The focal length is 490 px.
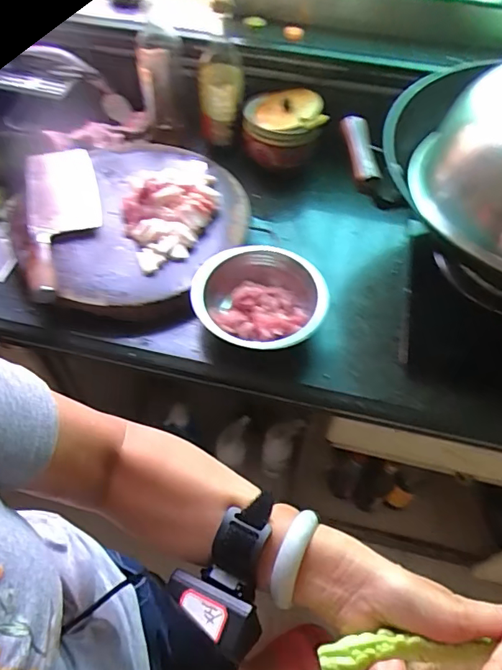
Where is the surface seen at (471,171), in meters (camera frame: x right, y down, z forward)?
(0.261, -0.193, 0.573)

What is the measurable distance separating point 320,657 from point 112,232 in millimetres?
589

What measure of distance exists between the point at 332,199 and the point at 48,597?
2.394 feet

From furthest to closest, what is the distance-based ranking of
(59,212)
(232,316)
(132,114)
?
(132,114), (59,212), (232,316)

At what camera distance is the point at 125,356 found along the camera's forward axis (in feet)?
2.11

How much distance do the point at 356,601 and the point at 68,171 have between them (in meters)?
0.73

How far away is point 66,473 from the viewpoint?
1.093ft

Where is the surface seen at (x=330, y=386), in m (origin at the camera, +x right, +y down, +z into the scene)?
(0.102, 0.067, 0.624)

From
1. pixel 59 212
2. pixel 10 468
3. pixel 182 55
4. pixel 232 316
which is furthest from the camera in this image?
pixel 182 55

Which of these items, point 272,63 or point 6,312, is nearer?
point 6,312

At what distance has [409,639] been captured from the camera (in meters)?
0.31

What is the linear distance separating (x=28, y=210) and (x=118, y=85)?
374 millimetres

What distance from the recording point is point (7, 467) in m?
0.29

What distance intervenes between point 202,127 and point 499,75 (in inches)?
18.73

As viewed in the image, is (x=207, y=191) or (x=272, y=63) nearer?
(x=207, y=191)

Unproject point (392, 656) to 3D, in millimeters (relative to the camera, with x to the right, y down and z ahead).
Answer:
(89, 202, 305)

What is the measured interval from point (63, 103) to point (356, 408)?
0.75m

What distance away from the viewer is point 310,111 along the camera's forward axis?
2.547ft

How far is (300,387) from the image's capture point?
616 mm

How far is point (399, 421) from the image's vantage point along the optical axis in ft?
2.00

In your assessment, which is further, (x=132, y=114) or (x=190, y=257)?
(x=132, y=114)

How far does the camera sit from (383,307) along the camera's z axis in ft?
2.30

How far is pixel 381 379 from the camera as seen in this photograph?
0.62 m
